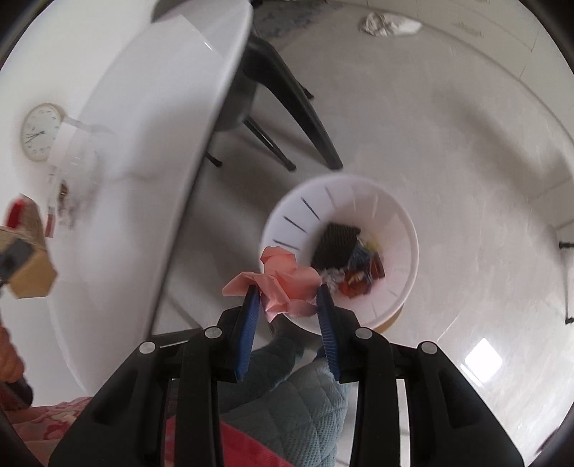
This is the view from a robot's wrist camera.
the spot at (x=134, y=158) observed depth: 19 cm
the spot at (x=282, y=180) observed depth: 94 cm
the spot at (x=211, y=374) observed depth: 6 cm
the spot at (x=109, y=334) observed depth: 18 cm
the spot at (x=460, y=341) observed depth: 59 cm
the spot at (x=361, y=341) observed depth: 7 cm
